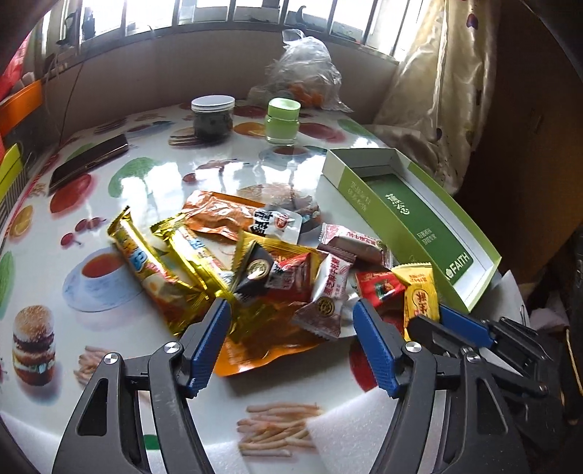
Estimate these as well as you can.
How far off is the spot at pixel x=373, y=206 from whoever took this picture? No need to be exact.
Somewhere near 22 centimeters.
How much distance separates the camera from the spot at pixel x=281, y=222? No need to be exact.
Roughly 21 centimeters.
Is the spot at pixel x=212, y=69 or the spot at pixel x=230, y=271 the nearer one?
Should be the spot at pixel x=230, y=271.
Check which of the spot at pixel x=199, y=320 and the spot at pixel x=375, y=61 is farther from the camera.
Probably the spot at pixel x=375, y=61.
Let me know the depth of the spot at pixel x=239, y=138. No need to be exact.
Somewhere near 32 centimeters.
